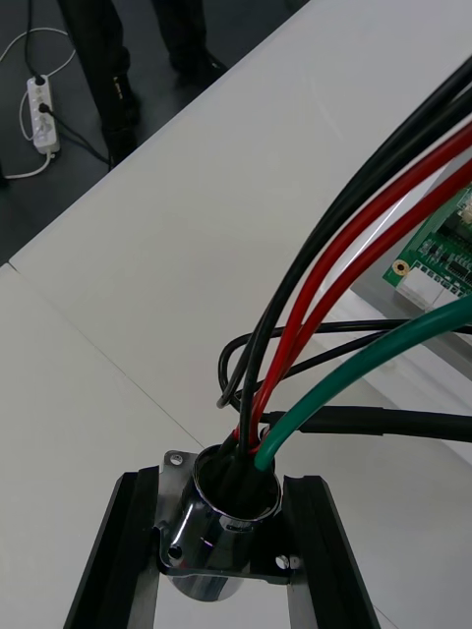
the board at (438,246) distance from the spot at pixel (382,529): 22.9 cm.
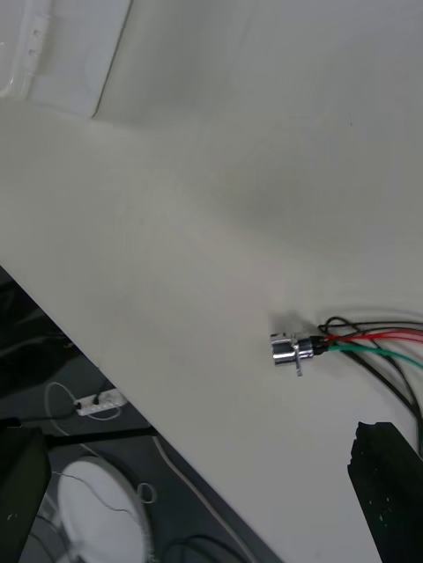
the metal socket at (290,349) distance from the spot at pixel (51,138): 37.9 cm.
